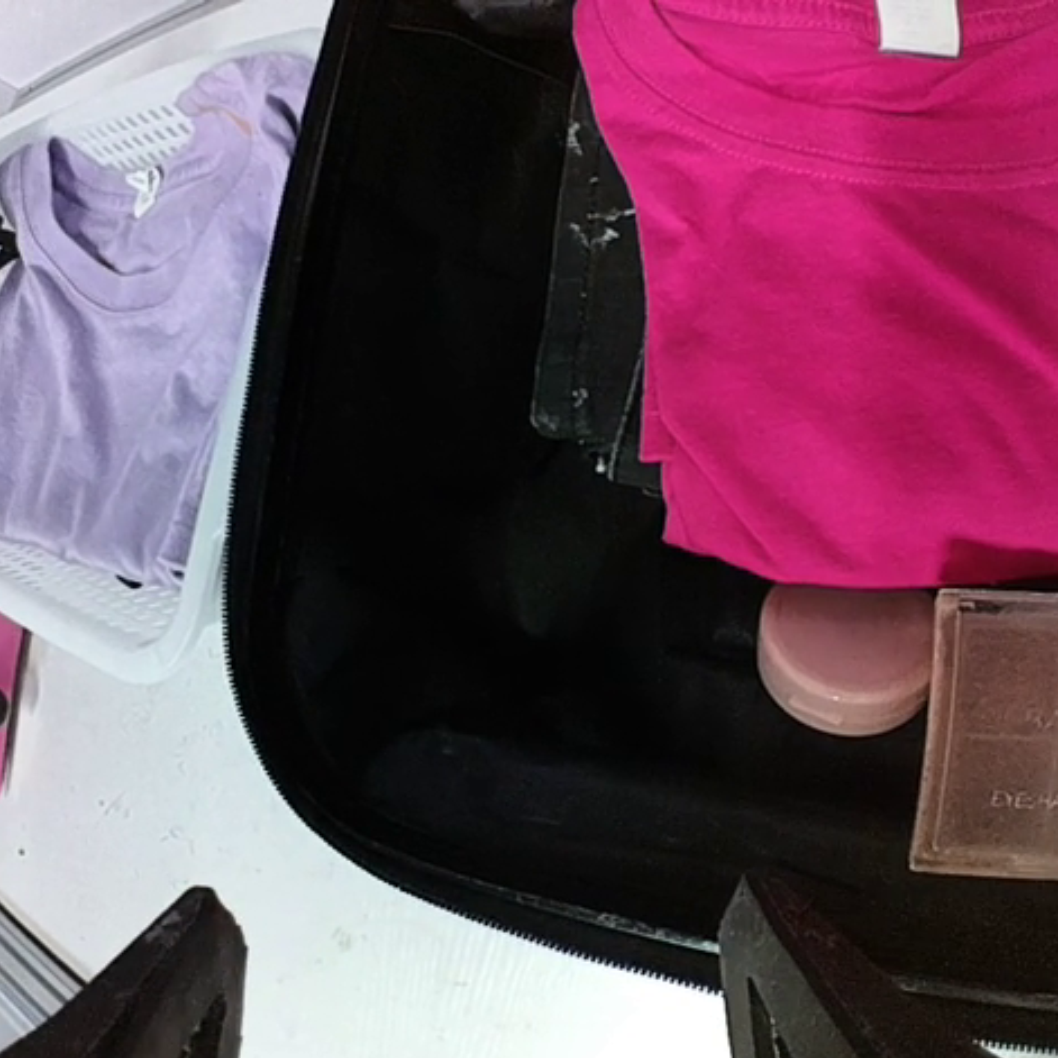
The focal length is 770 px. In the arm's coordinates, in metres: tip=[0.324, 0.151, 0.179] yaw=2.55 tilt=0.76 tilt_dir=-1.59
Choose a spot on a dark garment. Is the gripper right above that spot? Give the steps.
Dark garment: pixel (587, 338)
Spot straight below the gripper: (682, 792)
Offset right in the image: about -0.025 m
Offset up in the image: about 0.136 m
Image right, in the arm's axes = (cos(yaw), sin(yaw)) = (cos(2.55), sin(2.55)) = (-0.830, 0.558)
Image up, in the arm's axes = (-sin(yaw), cos(yaw)) = (-0.558, -0.830)
Move = offset right * image right + offset up * image up = -0.025 * (-0.830, 0.558) + 0.136 * (-0.558, -0.830) = (-0.055, -0.127) m
Goal = tip + move = (0.324, 0.151) + (-0.055, -0.127) = (0.269, 0.024) m
Length of the move = sqrt((-0.055)^2 + (-0.127)^2) = 0.138 m
Lined up (within 0.02 m)? 0.138 >= 0.02, so no
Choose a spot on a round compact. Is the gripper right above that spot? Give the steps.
Round compact: pixel (845, 657)
Spot straight below the gripper: (682, 792)
Offset right in the image: about 0.044 m
Offset up in the image: about 0.035 m
Image right, in the arm's axes = (cos(yaw), sin(yaw)) = (cos(2.55), sin(2.55)) = (-0.830, 0.558)
Image up, in the arm's axes = (-sin(yaw), cos(yaw)) = (-0.558, -0.830)
Move = offset right * image right + offset up * image up = 0.044 * (-0.830, 0.558) + 0.035 * (-0.558, -0.830) = (-0.056, -0.004) m
Goal = tip + move = (0.324, 0.151) + (-0.056, -0.004) = (0.268, 0.147) m
Length of the move = sqrt((-0.056)^2 + (-0.004)^2) = 0.056 m
Lined up (within 0.02 m)? 0.056 >= 0.02, so no
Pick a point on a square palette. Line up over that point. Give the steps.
Square palette: pixel (1047, 731)
Spot straight below the gripper: (682, 792)
Offset right in the image: about 0.095 m
Offset up in the image: about 0.013 m
Image right, in the arm's axes = (cos(yaw), sin(yaw)) = (cos(2.55), sin(2.55)) = (-0.830, 0.558)
Image up, in the arm's axes = (-sin(yaw), cos(yaw)) = (-0.558, -0.830)
Move = offset right * image right + offset up * image up = 0.095 * (-0.830, 0.558) + 0.013 * (-0.558, -0.830) = (-0.086, 0.042) m
Goal = tip + move = (0.324, 0.151) + (-0.086, 0.042) = (0.238, 0.193) m
Length of the move = sqrt((-0.086)^2 + 0.042^2) = 0.096 m
Lined up before the move (within 0.02 m)? 0.096 >= 0.02, so no
